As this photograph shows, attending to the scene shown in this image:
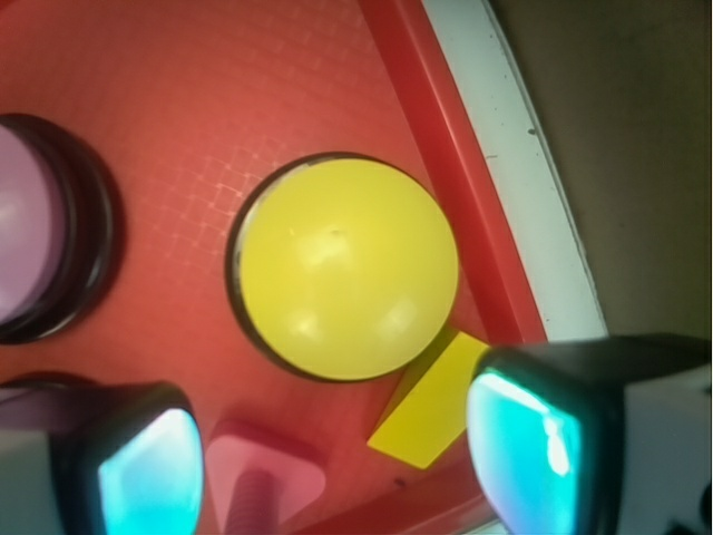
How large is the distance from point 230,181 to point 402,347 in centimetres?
9.3

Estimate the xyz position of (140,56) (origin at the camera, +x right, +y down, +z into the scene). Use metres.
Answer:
(-0.080, -0.087, 0.141)

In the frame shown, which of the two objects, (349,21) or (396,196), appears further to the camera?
(349,21)

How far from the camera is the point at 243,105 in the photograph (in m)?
0.146

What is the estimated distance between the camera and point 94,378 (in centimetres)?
14.3

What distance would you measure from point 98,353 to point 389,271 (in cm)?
12.0

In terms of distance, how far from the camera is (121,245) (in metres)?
0.142

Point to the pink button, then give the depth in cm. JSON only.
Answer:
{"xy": [39, 230], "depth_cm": 10.9}

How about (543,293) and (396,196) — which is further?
(543,293)

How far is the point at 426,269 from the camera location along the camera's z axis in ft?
0.385

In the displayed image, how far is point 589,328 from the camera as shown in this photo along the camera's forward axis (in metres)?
0.175

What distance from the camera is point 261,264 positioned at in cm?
11.1

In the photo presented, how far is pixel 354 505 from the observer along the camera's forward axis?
15.8cm

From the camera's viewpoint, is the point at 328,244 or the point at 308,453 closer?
the point at 328,244

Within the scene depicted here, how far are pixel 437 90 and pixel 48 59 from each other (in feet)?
0.517

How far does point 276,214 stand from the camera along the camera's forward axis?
111 millimetres

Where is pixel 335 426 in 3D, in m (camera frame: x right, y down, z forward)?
(-0.001, 0.065, 0.154)

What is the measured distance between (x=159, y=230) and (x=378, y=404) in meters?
0.114
